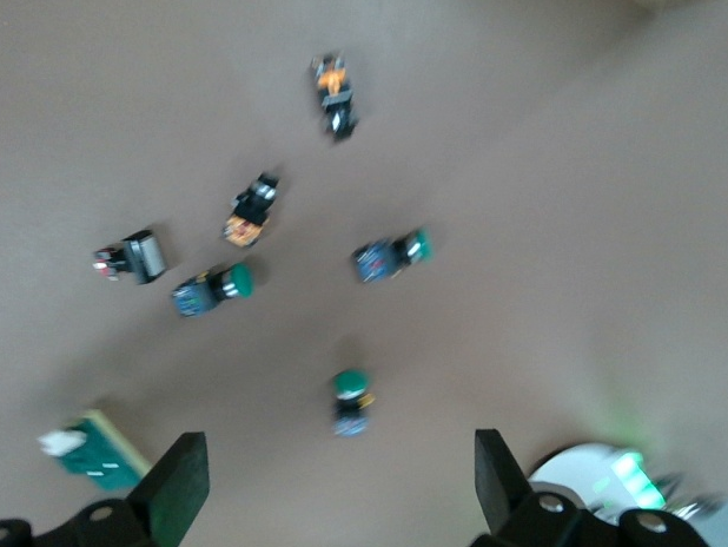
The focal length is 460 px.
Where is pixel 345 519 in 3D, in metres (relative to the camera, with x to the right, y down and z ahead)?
(-0.026, 0.353, 0.652)

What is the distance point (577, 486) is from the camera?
1.952 feet

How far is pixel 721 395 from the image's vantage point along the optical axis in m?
0.63

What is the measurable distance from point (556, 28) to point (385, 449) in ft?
1.76

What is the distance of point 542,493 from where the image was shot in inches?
4.32

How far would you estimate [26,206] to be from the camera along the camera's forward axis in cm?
46.8

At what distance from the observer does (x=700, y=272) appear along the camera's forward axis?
561 mm

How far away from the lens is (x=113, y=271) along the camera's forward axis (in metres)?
0.48

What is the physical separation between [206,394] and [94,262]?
7.86 inches

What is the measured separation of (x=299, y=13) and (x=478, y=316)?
15.04 inches

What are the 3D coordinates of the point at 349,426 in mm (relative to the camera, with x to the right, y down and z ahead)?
(-18, 188, 562)

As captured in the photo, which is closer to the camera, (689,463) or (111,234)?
(111,234)

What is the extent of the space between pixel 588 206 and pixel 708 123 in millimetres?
156

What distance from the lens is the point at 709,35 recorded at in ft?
1.53

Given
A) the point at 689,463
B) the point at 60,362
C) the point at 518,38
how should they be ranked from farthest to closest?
the point at 689,463 → the point at 60,362 → the point at 518,38

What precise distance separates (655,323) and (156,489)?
0.64 metres

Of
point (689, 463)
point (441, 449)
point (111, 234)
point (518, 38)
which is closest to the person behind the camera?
point (518, 38)

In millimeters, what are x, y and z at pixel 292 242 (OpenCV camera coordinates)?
(-78, -34, 504)

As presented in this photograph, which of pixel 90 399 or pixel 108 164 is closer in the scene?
pixel 108 164

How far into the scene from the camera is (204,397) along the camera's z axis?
563mm

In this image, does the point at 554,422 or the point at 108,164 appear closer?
the point at 108,164

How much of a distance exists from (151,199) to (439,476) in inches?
20.35

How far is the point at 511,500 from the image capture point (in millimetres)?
112
